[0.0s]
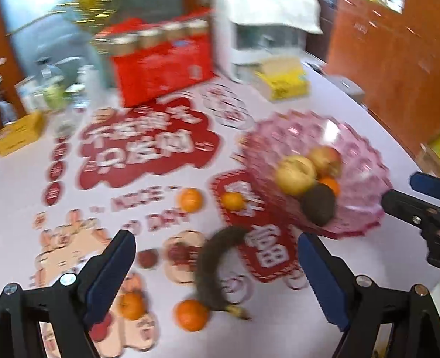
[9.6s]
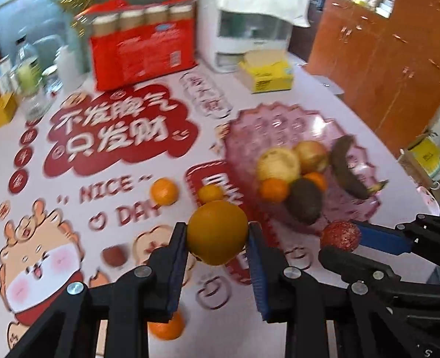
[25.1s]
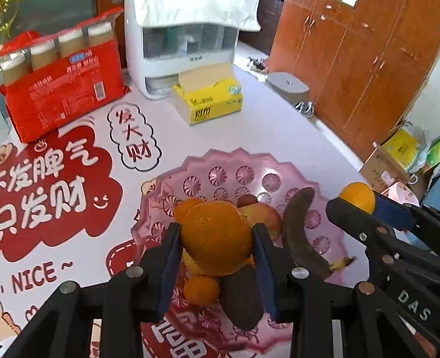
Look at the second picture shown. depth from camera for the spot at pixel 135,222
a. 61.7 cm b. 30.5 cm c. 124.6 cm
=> b
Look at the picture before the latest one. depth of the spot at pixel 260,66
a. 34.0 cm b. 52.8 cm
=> b
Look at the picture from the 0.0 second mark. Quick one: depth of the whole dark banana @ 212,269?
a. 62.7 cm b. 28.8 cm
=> b
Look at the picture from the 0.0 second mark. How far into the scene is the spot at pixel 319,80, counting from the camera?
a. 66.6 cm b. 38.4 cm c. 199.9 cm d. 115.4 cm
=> a
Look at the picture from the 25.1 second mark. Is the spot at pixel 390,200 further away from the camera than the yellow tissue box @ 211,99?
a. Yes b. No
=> b
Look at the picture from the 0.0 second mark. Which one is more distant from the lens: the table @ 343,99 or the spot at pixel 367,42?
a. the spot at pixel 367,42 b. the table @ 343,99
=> a
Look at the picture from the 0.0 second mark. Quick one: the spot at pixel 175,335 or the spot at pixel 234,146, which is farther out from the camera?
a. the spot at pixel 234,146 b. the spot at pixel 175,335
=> a
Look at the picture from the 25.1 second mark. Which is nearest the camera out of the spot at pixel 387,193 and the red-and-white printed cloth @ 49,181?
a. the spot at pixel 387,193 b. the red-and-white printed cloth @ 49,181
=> b
